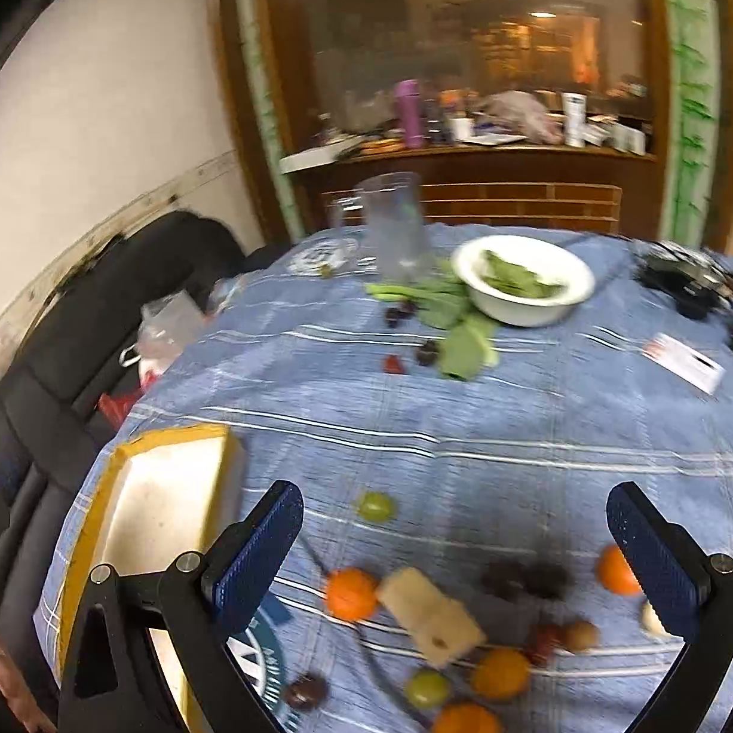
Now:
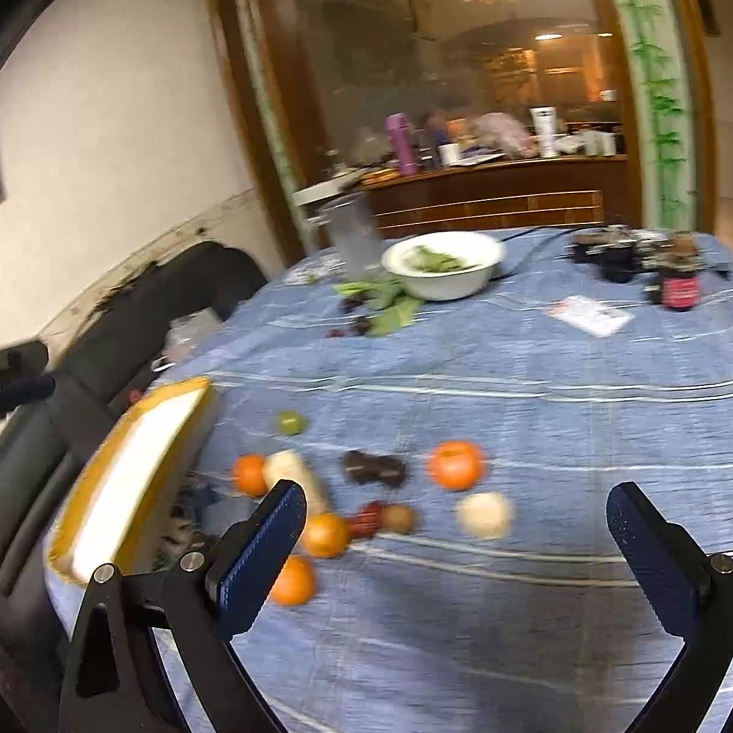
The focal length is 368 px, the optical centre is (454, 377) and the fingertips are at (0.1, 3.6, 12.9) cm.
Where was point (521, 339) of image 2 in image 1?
[635, 392]
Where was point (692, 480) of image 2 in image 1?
out of view
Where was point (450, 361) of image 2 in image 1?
[570, 421]
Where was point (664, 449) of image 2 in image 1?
out of view
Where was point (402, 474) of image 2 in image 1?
[563, 580]
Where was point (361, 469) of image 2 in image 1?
[520, 584]
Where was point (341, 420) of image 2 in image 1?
[450, 504]
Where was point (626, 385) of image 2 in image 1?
out of view
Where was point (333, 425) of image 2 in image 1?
[440, 510]
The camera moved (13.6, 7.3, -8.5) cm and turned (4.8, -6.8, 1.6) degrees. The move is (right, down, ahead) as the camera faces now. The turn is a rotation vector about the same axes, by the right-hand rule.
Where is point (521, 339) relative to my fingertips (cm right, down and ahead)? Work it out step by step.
Same point in image 1: (635, 392)
Lens distortion: too large to triangulate
Depth: about 37.4 cm
Right of the camera = (x - centre x) * depth / focal length = (521 - 454) * 37.4 / 368 = 6.8 cm
Down from the camera = (y - centre y) * depth / focal length = (339 - 377) * 37.4 / 368 = -3.9 cm
Offset = (right, down, depth) - fingertips = (6.8, -3.9, 37.4) - (0.1, 3.6, 12.9) = (6.7, -7.5, 24.5) cm
If I closed now, would that point be between the fingertips? no
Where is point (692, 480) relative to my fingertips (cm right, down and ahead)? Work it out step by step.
Same point in image 1: out of view, so can't triangulate
Depth: about 20.7 cm
Right of the camera: about 16.4 cm
Down from the camera: about 7.1 cm
Offset = (right, down, depth) - fingertips = (16.4, 7.1, 20.7) - (0.1, 3.6, 12.9) = (16.3, 3.5, 7.8) cm
If I closed now, would that point be between the fingertips? no
